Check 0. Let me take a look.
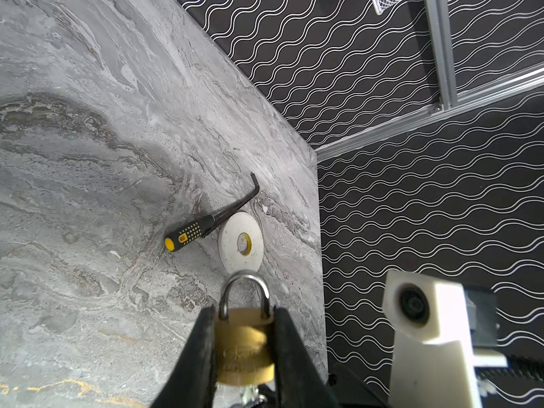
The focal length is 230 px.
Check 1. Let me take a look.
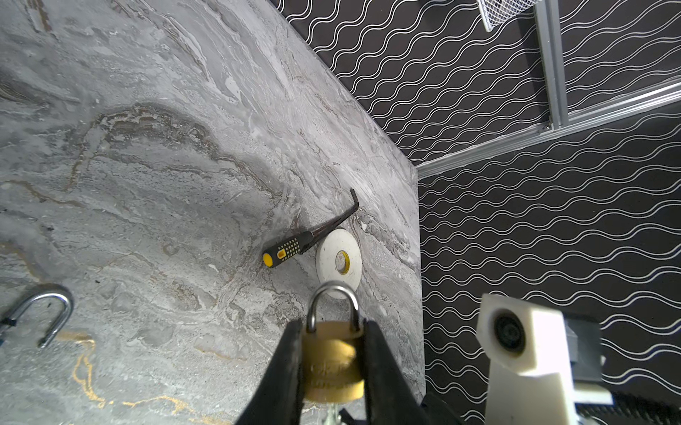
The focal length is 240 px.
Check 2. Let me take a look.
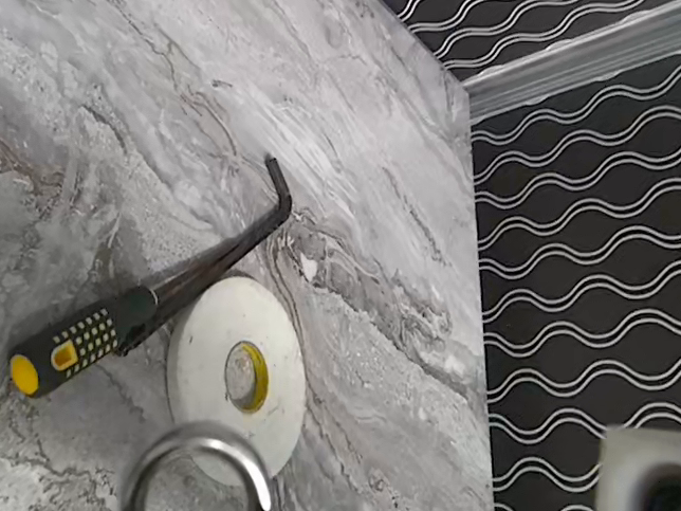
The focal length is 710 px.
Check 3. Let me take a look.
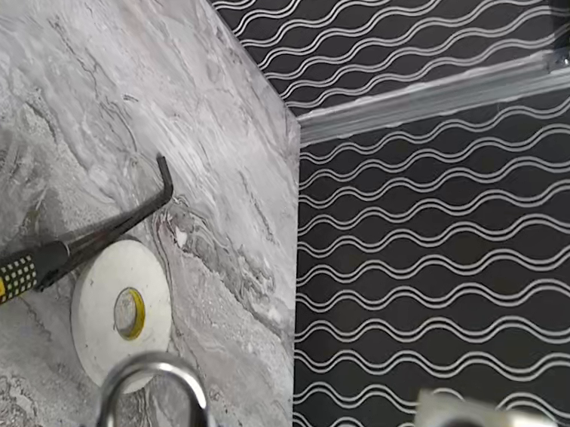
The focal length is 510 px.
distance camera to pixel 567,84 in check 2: 877 mm
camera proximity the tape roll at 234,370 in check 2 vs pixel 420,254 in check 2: the tape roll at 234,370 in check 2
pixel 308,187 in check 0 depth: 766 mm
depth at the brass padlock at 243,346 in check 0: 76 mm
